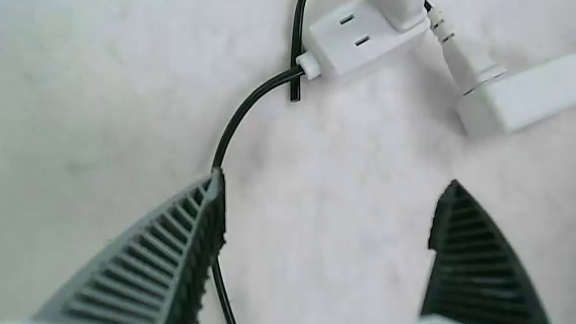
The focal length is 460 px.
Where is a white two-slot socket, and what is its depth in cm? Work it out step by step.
Location: (351, 40)
Edge pixels: (348, 3), (383, 63)
Apparent size = sqrt((383 - 348)^2 + (63 - 3)^2) = 69 px
True size: about 3.0 cm
Distance = focal length * true size / apparent size = 460 * 3.0 / 69 = 20.0 cm
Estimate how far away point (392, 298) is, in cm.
17.7
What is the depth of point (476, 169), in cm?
18.9
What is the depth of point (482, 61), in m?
0.178
